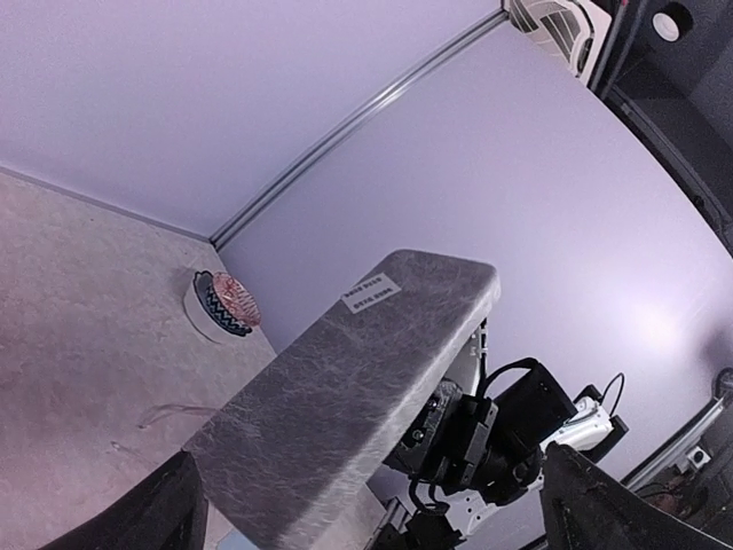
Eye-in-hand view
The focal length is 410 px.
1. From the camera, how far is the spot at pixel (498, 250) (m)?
Approx. 0.804 m.
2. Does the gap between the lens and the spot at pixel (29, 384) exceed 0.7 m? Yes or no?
No.
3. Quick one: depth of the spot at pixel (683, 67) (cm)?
Approx. 216.3 cm.
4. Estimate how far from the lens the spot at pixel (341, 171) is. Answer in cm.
Approx. 92.7 cm.
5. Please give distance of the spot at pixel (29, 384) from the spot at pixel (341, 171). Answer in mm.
Approx. 777 mm.
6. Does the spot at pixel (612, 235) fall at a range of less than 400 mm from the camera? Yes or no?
No.
